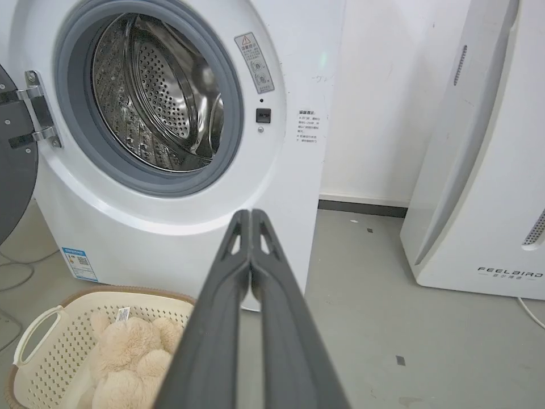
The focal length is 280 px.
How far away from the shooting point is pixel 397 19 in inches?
29.77

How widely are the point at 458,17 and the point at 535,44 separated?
0.375 m

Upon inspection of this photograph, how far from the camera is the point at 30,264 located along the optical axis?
0.781m

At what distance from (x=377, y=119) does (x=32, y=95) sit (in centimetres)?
87.2

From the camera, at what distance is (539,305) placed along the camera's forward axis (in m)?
0.739

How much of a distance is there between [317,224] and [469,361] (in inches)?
21.43

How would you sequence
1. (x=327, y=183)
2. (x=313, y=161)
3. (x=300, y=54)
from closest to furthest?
1. (x=300, y=54)
2. (x=313, y=161)
3. (x=327, y=183)

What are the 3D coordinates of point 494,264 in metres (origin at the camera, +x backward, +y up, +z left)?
(-0.691, -0.141, -0.522)

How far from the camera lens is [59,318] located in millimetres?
484

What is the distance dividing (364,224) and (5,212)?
0.992 metres

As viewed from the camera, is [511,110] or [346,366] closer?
[511,110]

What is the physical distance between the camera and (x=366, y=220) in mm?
1044

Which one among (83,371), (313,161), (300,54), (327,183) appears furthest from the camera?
(327,183)

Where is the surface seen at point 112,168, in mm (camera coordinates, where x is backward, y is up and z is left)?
(-522, 70, 316)

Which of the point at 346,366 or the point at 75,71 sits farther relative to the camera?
the point at 346,366

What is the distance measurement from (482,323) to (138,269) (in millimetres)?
829

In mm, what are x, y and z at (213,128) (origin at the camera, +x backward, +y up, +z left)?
(-839, 234, 180)

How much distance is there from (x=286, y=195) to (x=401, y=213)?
716mm

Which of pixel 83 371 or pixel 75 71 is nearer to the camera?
pixel 75 71

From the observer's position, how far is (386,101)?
86.4 cm

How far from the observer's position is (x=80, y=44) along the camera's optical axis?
41.5 cm

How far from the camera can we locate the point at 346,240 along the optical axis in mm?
950

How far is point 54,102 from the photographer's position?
0.461 m
